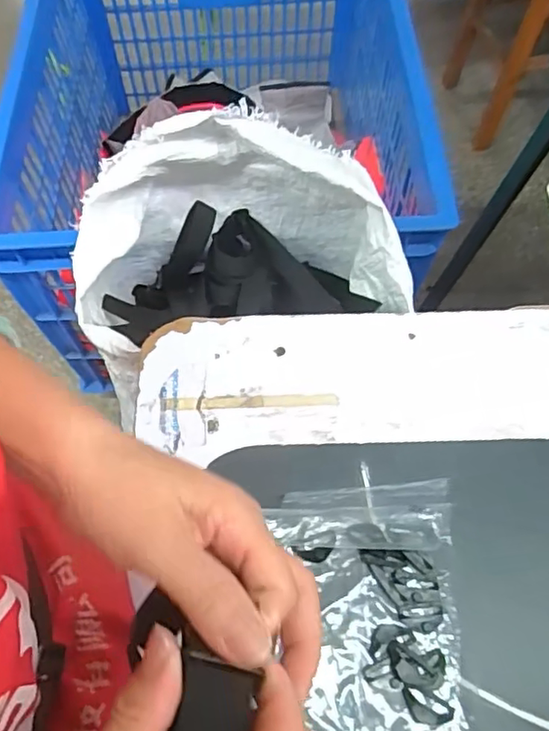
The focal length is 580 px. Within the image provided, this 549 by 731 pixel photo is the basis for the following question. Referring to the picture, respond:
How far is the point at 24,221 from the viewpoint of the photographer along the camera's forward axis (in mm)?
808

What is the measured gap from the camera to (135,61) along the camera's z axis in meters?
1.26

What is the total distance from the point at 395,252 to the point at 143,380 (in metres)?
0.27

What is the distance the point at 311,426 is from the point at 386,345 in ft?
0.30

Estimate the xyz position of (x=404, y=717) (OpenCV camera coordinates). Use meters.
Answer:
(0.075, 0.206, 0.352)

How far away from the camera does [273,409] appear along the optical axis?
0.44 meters

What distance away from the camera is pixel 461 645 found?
1.229ft

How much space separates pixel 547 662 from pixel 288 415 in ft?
0.73

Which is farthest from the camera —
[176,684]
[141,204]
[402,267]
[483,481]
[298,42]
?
[298,42]

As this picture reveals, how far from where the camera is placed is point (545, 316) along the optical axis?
47.3cm

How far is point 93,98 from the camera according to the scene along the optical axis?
1.16 m

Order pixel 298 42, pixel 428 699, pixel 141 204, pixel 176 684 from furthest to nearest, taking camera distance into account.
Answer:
pixel 298 42 > pixel 141 204 > pixel 428 699 > pixel 176 684

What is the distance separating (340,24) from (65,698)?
4.353 feet

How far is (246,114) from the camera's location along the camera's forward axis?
1.859 feet

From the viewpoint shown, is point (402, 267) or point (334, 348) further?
point (402, 267)

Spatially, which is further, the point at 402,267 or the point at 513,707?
the point at 402,267

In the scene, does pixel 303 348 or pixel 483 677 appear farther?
pixel 303 348

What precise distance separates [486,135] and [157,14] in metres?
0.85

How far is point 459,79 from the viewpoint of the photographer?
160.8 cm

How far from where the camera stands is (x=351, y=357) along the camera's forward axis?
45.5cm

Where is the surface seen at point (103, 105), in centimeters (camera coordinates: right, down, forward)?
(-37.9, -57.4, 122.4)

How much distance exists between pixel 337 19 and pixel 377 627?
4.089ft

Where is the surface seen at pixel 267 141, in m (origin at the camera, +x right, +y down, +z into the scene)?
(-0.008, -0.222, 0.562)
